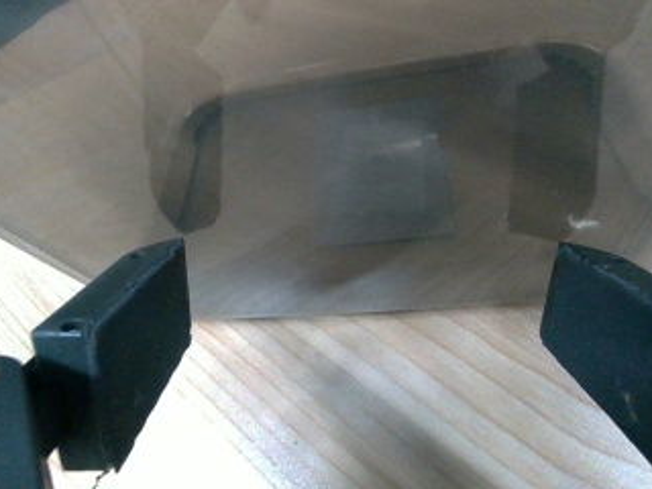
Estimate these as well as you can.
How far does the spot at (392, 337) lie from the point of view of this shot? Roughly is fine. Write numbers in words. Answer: one hundred thirty-nine millimetres
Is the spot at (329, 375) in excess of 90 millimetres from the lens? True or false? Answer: true
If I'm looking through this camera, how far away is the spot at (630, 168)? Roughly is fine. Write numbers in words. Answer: seventy-three millimetres
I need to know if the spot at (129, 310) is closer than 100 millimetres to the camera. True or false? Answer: true
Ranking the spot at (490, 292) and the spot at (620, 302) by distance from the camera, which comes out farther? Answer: the spot at (490, 292)
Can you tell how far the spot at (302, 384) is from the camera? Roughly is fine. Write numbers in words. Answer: one hundred thirty-seven millimetres
